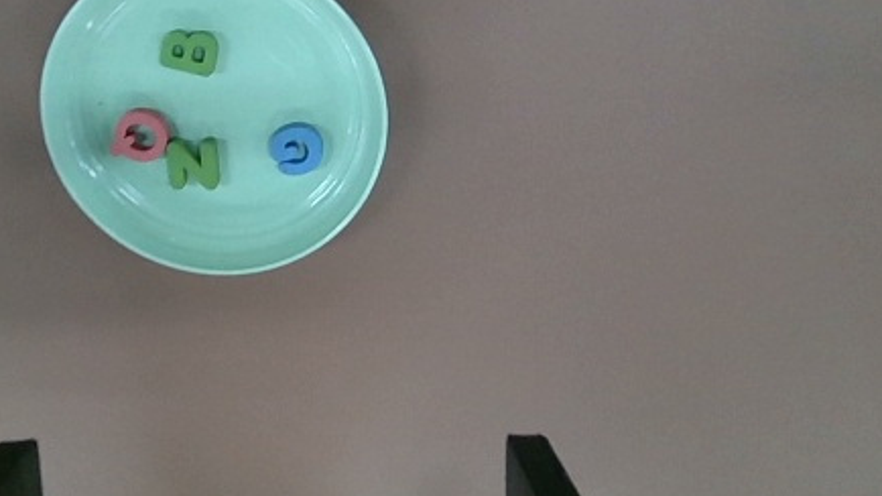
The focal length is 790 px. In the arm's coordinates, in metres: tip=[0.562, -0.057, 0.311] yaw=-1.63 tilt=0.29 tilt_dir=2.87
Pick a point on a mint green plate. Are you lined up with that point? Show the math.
Mint green plate: at (295, 64)
Spot straight below the gripper: (334, 59)
Error right in the image ≈ -0.022 m
Error up in the image ≈ -0.003 m
Image right, in the arm's axes = (cos(yaw), sin(yaw)) = (cos(-1.63), sin(-1.63)) = (-0.059, -0.998)
Image up, in the arm's axes = (-sin(yaw), cos(yaw)) = (0.998, -0.059)
Move = error right * image right + error up * image up = -0.022 * (-0.059, -0.998) + (-0.003) * (0.998, -0.059) = (-0.002, 0.022) m
Target = tip + move = (0.562, -0.057) + (-0.002, 0.022) = (0.560, -0.035) m
Length of the move = sqrt((-0.002)^2 + 0.022^2) = 0.022 m
Lined up (within 0.02 m)? 0.022 >= 0.02, so no
